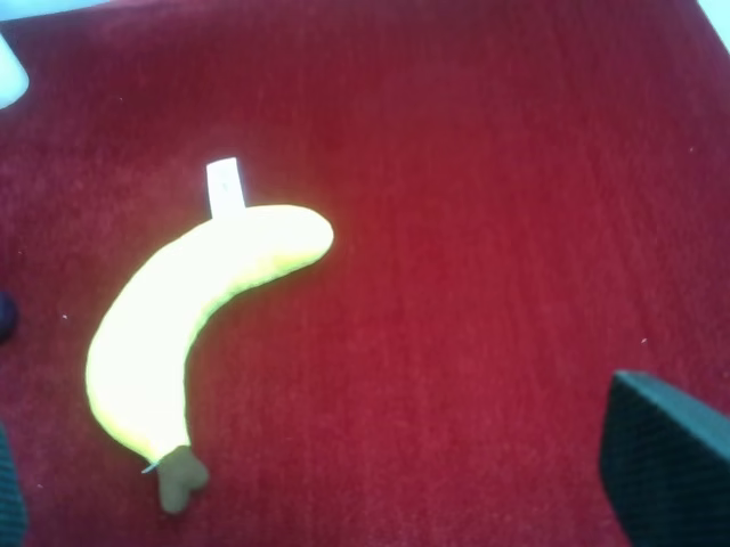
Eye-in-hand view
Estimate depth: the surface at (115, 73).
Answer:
around 54.6 centimetres
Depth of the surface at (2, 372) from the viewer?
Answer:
around 41.3 centimetres
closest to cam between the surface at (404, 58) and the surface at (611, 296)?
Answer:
the surface at (611, 296)
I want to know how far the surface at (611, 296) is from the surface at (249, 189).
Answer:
around 24.2 centimetres
